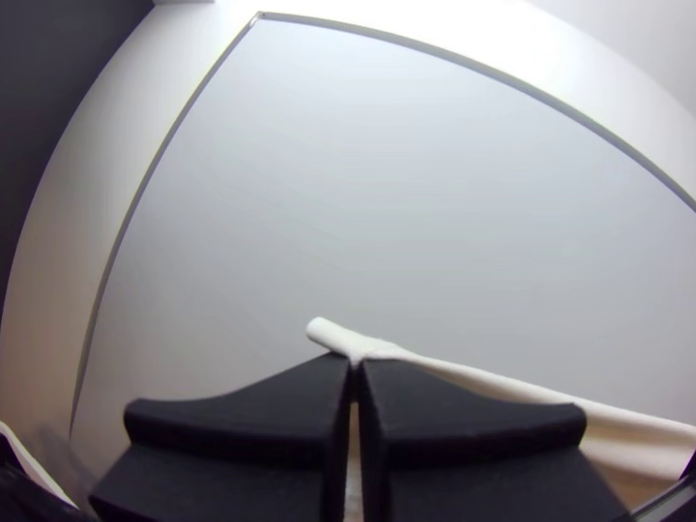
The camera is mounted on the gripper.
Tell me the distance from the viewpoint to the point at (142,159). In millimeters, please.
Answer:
554 millimeters
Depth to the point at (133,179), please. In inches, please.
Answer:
21.5 inches
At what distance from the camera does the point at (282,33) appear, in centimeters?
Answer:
58.4 centimeters
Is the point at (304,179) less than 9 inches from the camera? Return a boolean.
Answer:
false
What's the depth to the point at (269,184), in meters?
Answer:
0.517 meters
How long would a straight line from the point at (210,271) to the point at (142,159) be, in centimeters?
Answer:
29.6 centimeters
